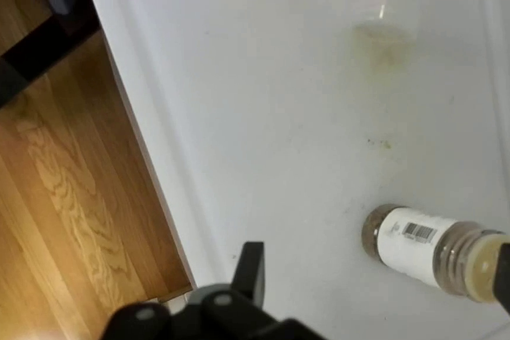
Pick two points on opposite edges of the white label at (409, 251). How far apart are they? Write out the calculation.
Real span ~ 4.0 cm
Endpoints: (403, 273), (421, 212)
Apparent span = sqrt((421 - 403)**2 + (273 - 212)**2) = 64 px
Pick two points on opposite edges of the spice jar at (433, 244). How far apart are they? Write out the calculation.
Real span ~ 4.0 cm
Endpoints: (423, 282), (441, 217)
Apparent span = sqrt((441 - 423)**2 + (282 - 217)**2) = 67 px
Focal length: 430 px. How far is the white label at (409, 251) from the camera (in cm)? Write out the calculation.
Distance from the camera = focal length * real span / apparent span = 430 * 4.0 / 64 = 26.9 cm
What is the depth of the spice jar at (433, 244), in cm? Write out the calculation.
Distance from the camera = focal length * real span / apparent span = 430 * 4.0 / 67 = 25.7 cm
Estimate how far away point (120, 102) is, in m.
1.140
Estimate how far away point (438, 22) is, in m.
0.318
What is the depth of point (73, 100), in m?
1.100
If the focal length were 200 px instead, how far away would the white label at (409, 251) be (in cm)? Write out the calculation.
Distance from the camera = focal length * real span / apparent span = 200 * 4.0 / 64 = 12.5 cm
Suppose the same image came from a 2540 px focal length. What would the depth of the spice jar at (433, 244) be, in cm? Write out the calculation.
Distance from the camera = focal length * real span / apparent span = 2540 * 4.0 / 67 = 151.6 cm
